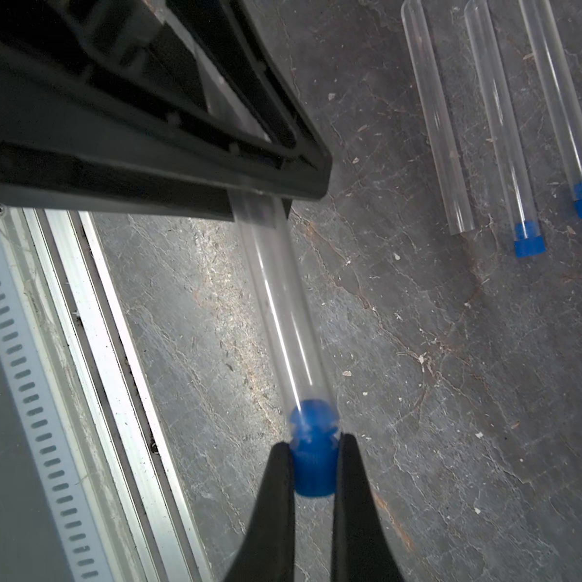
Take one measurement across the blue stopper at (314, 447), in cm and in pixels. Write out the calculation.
Actual size ~ 1.2 cm
Opposite edges: (290, 448), (337, 447)
Size in the image = sqrt((337 - 290)**2 + (448 - 447)**2) = 47 px
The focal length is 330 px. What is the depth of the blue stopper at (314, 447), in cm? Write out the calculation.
Distance from the camera = focal length * actual size / size in the image = 330 * 1.2 / 47 = 8.4 cm
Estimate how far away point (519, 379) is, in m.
0.23
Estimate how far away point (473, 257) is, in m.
0.23
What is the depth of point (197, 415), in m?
0.26
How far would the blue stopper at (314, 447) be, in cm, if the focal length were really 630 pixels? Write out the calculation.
Distance from the camera = focal length * actual size / size in the image = 630 * 1.2 / 47 = 16.1 cm
